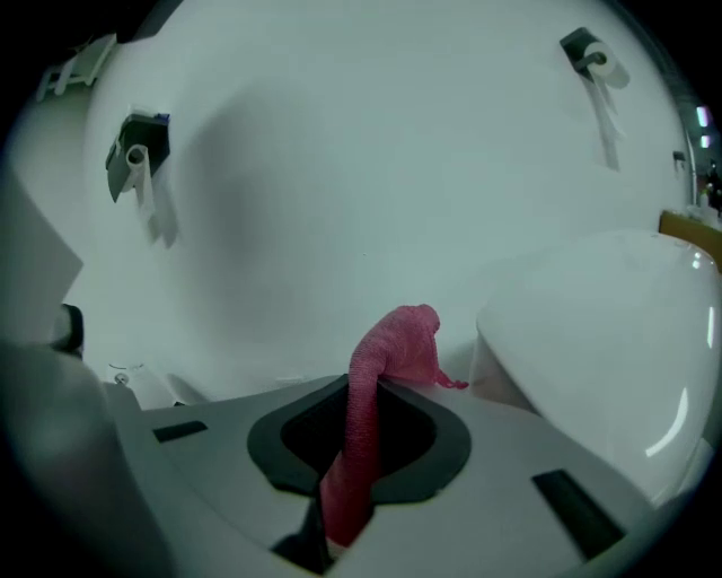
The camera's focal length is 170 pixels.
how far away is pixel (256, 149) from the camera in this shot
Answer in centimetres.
~19.8cm
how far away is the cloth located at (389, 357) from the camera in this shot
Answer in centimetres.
~10.3cm
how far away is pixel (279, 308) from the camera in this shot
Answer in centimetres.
~31.0cm
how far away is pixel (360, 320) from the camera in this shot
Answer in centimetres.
~30.9cm
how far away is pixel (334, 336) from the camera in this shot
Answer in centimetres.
~32.9cm
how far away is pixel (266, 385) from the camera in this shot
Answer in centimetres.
~42.1cm
